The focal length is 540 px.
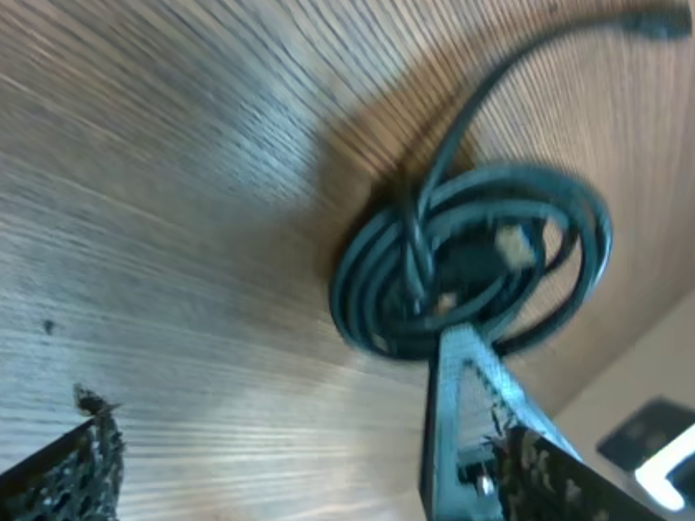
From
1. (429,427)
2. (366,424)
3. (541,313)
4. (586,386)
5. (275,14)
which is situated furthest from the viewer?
(586,386)

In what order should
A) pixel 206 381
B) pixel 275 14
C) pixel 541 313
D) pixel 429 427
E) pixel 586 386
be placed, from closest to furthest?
pixel 275 14 < pixel 206 381 < pixel 429 427 < pixel 541 313 < pixel 586 386

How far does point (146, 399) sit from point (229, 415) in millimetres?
54

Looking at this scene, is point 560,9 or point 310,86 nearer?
point 310,86

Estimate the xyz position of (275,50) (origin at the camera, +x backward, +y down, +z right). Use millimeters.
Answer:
(-130, -51, -18)

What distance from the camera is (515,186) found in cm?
20.9

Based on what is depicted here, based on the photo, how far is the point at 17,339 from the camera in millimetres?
140

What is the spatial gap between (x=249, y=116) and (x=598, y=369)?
0.801m

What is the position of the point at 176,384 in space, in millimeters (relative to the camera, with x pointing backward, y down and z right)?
(-199, 47, -65)

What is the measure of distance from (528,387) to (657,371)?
380 millimetres

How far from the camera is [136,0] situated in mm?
103

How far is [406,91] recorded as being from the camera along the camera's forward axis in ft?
0.548

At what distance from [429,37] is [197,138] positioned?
0.245 ft

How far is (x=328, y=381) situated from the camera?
27.8cm

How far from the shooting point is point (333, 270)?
210mm

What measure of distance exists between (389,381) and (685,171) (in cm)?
26.9

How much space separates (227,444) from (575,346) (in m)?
0.452

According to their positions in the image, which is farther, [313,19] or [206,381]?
[206,381]

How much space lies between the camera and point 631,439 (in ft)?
0.818

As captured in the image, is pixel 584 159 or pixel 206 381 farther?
pixel 584 159

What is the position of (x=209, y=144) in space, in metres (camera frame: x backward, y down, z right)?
(-0.136, -0.030, -0.036)

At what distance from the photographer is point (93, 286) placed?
144 mm

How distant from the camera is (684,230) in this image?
52.4 centimetres
